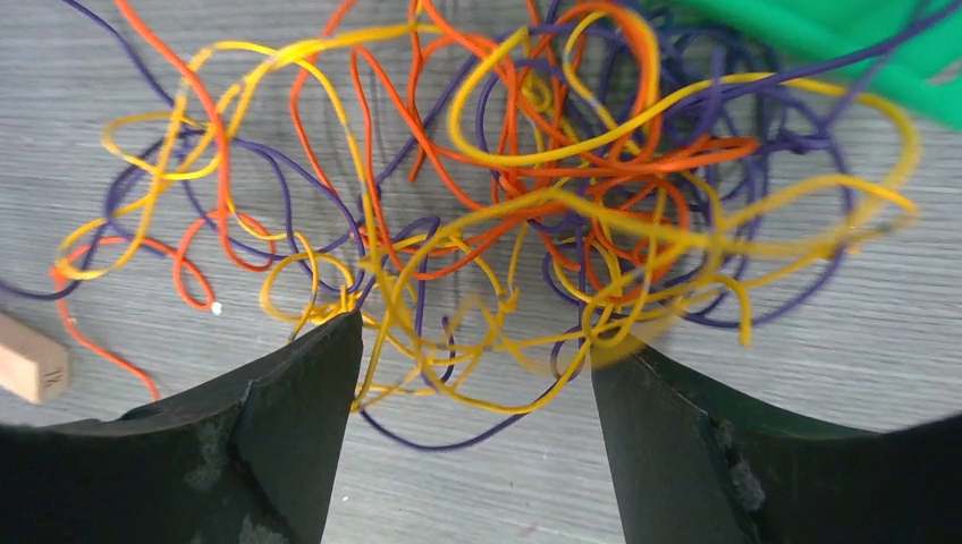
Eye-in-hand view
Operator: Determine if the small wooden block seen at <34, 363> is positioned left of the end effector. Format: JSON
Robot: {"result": true}
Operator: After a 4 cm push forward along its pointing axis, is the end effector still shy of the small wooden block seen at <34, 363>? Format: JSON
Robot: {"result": false}
